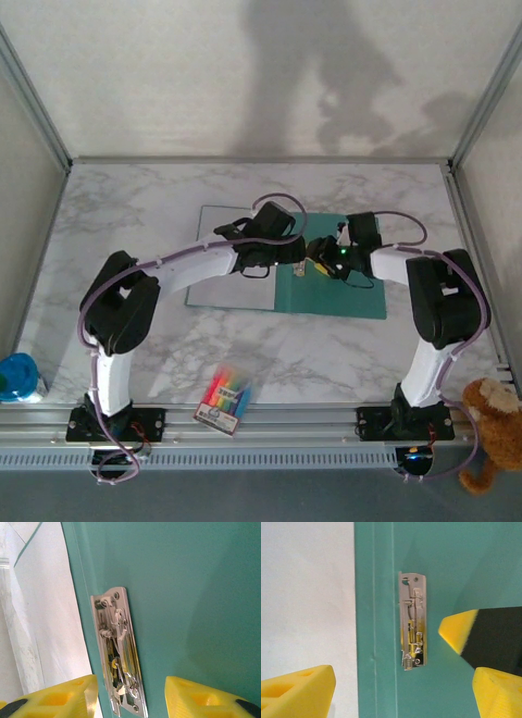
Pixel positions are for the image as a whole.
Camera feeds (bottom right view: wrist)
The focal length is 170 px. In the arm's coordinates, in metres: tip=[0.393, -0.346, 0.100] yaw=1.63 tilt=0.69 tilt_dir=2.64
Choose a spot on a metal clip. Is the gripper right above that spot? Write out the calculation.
Metal clip: at (413, 622)
Spot straight below the gripper: (371, 655)
Offset right in the image ≈ 0.042 m
Offset up in the image ≈ 0.034 m
Image right, in the arm's axes = (cos(yaw), sin(yaw)) = (cos(1.63), sin(1.63)) = (-0.059, 0.998)
Image up, in the arm's axes = (-sin(yaw), cos(yaw)) = (-0.998, -0.059)
Move = offset right * image right + offset up * image up = 0.042 * (-0.059, 0.998) + 0.034 * (-0.998, -0.059) = (-0.036, 0.040) m
New position = tip + move = (0.393, -0.346) + (-0.036, 0.040) = (0.357, -0.306) m
Length of the move = sqrt((-0.036)^2 + 0.040^2) = 0.054 m
Lined up (within 0.02 m)? 0.054 >= 0.02, so no
